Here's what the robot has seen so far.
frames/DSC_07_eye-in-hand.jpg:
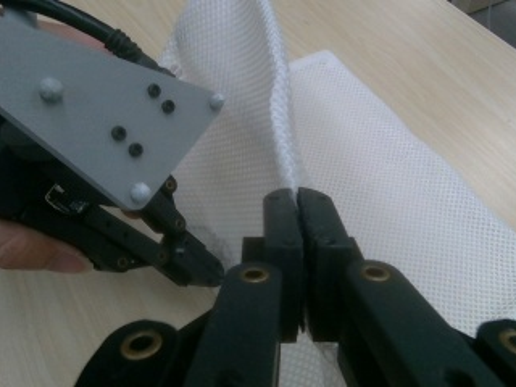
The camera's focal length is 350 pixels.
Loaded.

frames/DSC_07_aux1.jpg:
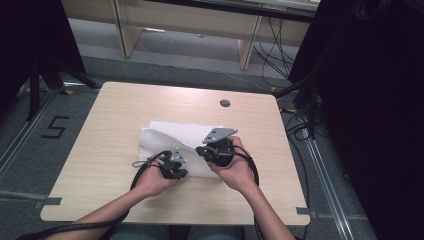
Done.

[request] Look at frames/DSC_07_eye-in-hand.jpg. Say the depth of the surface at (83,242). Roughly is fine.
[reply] approx. 0.16 m
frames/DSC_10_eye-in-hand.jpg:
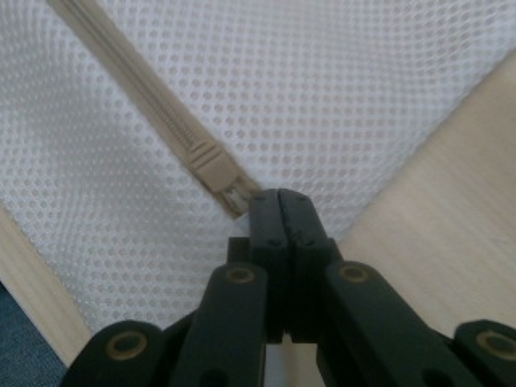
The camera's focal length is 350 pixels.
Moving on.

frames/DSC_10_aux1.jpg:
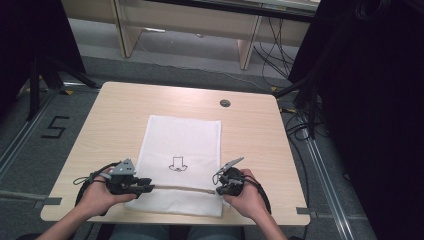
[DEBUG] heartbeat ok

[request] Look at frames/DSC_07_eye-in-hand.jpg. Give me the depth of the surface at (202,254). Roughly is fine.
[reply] approx. 0.19 m
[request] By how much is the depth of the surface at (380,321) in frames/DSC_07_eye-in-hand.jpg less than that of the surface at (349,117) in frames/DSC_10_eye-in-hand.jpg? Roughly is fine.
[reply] 0.07 m
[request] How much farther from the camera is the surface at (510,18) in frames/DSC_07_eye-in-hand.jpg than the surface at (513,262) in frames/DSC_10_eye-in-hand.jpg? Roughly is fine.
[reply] 0.45 m
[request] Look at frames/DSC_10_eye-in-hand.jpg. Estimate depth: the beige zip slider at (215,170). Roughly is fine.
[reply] approx. 0.10 m
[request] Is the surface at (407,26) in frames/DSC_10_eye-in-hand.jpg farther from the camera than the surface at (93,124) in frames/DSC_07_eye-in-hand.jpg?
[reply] yes
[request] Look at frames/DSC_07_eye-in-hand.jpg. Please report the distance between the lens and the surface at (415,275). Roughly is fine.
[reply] approx. 0.24 m
